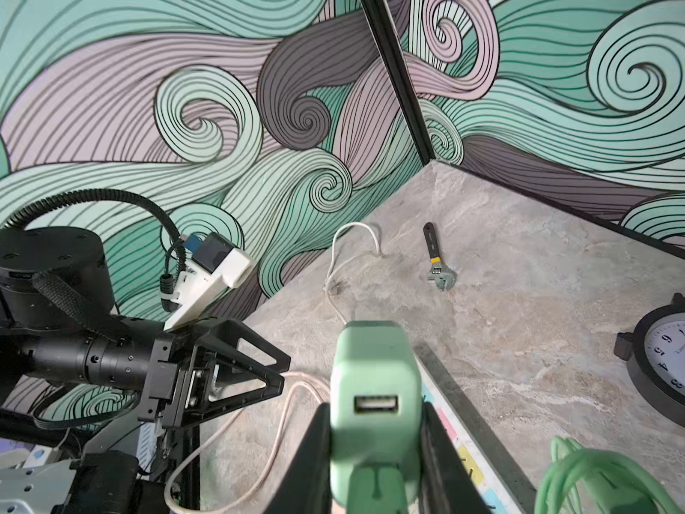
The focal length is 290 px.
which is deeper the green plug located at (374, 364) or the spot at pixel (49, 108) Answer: The spot at pixel (49, 108).
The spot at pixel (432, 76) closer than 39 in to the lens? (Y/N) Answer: Y.
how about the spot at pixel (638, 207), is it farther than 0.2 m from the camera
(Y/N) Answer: Y.
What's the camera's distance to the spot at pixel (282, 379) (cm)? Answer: 26.7 cm.
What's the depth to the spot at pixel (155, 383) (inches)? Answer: 9.6 in.
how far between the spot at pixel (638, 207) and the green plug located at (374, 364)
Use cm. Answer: 48.3 cm.
